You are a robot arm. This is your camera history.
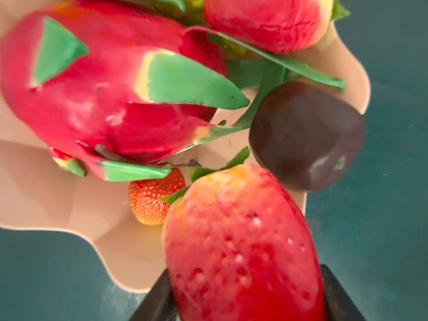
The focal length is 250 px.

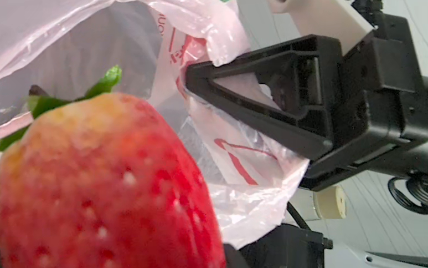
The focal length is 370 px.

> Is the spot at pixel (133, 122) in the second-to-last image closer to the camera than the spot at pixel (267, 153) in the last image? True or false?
True
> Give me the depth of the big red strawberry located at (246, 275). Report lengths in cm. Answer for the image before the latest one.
Roughly 8 centimetres
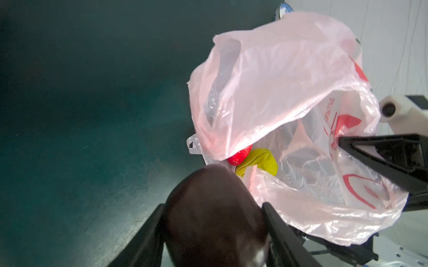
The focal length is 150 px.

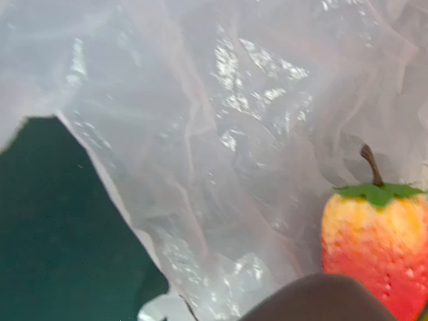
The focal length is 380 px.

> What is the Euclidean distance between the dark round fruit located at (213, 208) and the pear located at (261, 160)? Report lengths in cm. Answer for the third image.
Roughly 27 centimetres
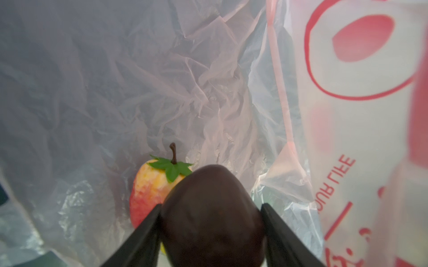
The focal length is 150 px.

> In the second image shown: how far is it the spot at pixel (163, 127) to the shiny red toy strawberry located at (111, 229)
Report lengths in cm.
Roughly 3 centimetres
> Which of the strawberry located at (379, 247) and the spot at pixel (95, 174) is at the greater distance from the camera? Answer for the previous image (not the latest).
The spot at pixel (95, 174)
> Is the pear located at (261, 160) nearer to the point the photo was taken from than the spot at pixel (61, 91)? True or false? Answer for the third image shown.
False
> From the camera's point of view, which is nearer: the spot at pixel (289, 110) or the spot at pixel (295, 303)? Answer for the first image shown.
The spot at pixel (295, 303)
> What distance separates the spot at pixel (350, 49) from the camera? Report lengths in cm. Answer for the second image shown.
Roughly 25 centimetres
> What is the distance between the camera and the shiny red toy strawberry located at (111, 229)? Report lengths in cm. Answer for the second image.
Roughly 8 centimetres
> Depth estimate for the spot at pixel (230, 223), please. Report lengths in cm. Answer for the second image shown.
Roughly 22 centimetres
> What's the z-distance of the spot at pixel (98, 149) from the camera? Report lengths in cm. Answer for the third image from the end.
Roughly 20 centimetres
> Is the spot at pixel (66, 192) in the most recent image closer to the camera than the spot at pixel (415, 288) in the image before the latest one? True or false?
True
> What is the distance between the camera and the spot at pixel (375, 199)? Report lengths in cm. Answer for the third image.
Roughly 18 centimetres
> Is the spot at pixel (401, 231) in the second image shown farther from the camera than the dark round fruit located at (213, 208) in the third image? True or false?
True
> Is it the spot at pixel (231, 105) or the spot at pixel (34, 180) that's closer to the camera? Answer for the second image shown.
The spot at pixel (34, 180)
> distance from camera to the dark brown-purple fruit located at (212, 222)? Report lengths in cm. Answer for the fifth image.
Roughly 7 centimetres
